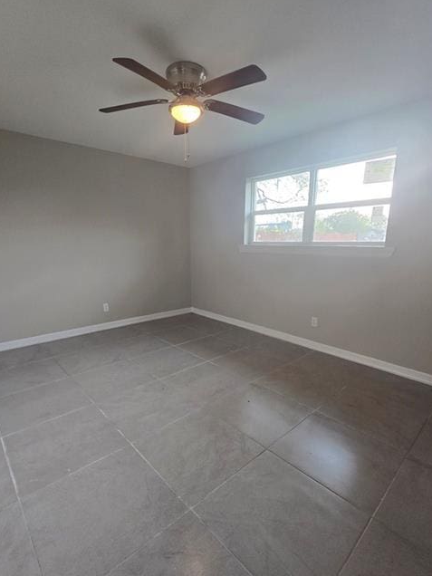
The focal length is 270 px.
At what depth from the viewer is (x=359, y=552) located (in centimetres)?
113

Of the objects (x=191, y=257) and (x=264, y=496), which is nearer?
(x=264, y=496)

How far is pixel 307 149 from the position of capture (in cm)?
336

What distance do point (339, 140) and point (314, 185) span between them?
19.1 inches

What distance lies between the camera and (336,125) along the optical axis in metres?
3.10

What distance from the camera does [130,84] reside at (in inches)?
90.9

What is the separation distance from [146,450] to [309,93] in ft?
10.1

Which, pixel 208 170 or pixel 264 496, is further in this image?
pixel 208 170

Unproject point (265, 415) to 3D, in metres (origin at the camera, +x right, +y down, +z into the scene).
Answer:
(0.39, 1.02, 2.10)

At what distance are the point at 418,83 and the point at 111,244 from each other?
12.5 ft

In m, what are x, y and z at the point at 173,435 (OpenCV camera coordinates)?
(-0.30, 1.05, 1.86)

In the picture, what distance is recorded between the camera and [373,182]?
2922mm

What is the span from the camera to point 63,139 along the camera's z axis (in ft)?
11.7

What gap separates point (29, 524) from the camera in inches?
48.2

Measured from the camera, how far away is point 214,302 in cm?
477

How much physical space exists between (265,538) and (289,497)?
0.87 feet

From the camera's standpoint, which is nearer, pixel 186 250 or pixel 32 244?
pixel 32 244

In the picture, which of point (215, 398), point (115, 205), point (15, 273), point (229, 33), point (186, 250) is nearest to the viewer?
point (229, 33)

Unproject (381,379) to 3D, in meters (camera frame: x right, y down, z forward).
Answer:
(1.65, 0.92, 2.68)

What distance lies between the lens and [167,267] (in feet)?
15.9

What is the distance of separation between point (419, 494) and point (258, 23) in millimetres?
2814

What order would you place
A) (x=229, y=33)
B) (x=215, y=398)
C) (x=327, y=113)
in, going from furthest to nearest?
(x=327, y=113)
(x=215, y=398)
(x=229, y=33)

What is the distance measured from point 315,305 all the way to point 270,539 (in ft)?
8.47
